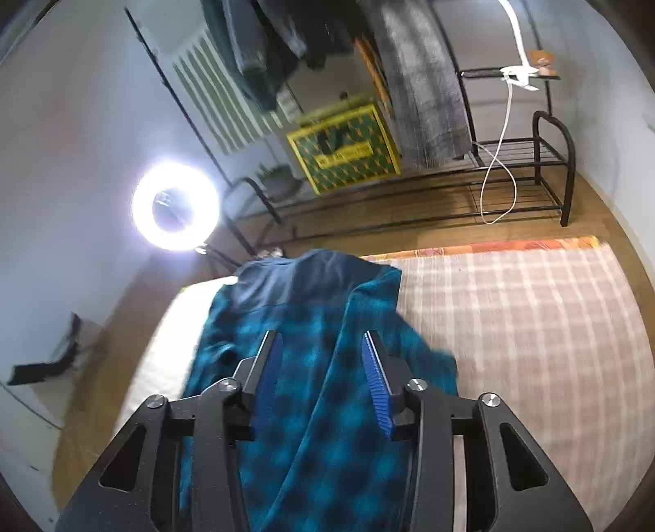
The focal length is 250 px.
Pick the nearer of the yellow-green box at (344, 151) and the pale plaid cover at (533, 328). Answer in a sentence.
Of the yellow-green box at (344, 151) and the pale plaid cover at (533, 328), the shallower in depth is the pale plaid cover.
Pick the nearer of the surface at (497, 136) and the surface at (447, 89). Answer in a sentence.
Of the surface at (497, 136) and the surface at (447, 89), the shallower in depth is the surface at (447, 89).
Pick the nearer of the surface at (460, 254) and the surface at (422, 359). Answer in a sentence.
Of the surface at (460, 254) and the surface at (422, 359), the shallower in depth is the surface at (422, 359).
